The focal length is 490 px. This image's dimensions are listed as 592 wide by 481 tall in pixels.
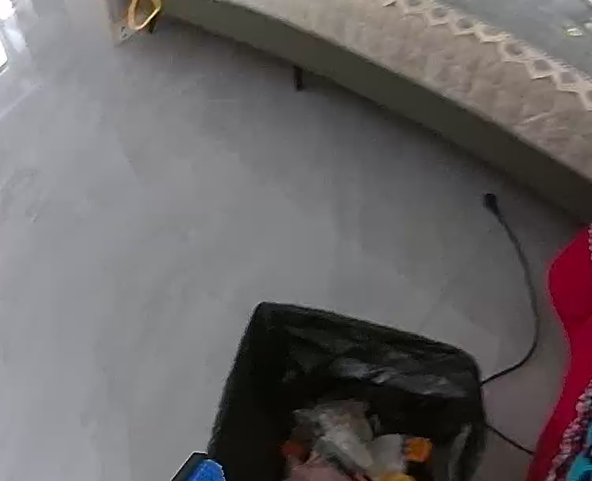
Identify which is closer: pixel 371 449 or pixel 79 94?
pixel 371 449

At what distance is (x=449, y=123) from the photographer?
926mm

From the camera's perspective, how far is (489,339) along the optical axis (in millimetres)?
874

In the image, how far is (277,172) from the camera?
1140 mm

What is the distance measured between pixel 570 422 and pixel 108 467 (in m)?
0.80

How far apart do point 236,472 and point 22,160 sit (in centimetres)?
113.8

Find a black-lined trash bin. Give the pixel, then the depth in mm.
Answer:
(266, 376), 719 mm

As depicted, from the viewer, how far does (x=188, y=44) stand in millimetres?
1468

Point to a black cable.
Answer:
[533,302]

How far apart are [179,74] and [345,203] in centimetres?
69.8

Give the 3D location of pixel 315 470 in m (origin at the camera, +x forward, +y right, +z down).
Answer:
(0.722, 0.020, 0.360)

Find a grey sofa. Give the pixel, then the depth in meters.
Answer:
(465, 34), 0.737 meters

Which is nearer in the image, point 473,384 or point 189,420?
point 473,384

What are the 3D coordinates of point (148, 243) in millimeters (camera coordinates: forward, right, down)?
(1066, -331, -4)

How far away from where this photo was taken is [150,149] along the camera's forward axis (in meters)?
1.22

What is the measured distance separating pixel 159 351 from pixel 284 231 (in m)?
0.35

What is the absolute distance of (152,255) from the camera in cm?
104.7

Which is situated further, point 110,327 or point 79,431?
point 110,327

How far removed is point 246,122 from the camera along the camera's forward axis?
1.24 metres

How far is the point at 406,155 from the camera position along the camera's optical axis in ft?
3.74
